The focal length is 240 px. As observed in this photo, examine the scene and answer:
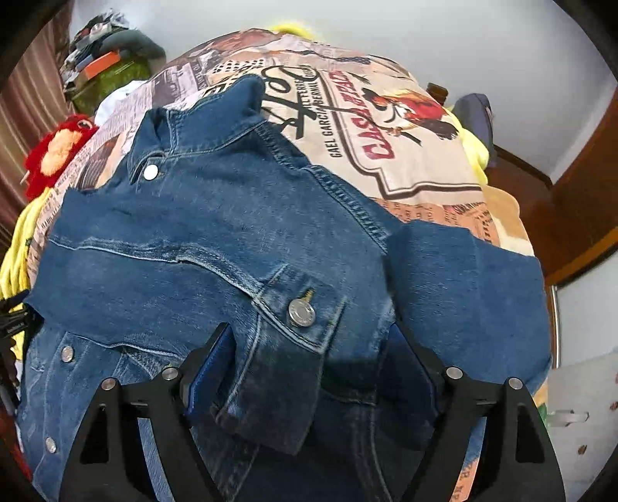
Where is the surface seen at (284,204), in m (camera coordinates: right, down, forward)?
(-0.022, -0.046, 0.190)

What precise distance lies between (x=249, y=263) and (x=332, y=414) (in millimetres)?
110

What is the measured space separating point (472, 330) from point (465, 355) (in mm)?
16

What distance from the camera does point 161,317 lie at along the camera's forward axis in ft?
0.468

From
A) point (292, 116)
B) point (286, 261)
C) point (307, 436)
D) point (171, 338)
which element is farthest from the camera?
point (292, 116)

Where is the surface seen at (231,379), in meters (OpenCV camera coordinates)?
(-0.042, 0.061, 0.107)

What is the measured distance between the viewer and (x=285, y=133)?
0.232 m

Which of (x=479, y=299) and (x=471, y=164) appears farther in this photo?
(x=471, y=164)

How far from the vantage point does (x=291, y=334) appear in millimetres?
127

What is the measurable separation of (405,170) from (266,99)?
188 mm

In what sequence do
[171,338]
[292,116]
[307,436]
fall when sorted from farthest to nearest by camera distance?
[292,116], [171,338], [307,436]

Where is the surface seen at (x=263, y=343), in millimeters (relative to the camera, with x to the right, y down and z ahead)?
(-26, 45, 122)

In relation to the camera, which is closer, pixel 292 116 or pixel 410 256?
pixel 410 256

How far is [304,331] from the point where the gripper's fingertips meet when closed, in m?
0.006

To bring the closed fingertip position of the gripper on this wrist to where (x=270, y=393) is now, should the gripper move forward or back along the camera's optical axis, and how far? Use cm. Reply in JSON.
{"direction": "back", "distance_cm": 2.0}

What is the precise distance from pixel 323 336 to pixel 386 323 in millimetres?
52

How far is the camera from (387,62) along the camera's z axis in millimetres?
432

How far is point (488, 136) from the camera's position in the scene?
90.7cm

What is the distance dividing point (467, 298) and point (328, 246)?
107 mm

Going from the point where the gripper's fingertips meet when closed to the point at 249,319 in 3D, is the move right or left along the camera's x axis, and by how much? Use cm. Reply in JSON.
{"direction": "left", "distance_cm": 3.7}

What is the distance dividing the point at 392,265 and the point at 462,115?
1.358 metres

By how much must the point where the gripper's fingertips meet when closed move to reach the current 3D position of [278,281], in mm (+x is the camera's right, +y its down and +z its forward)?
(-21, -24, 16)

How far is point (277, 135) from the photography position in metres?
0.198

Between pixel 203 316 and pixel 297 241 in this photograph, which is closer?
pixel 203 316

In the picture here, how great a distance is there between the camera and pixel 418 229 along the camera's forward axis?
0.141 meters

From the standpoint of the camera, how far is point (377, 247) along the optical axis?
7.33 inches

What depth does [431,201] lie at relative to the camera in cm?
21.4
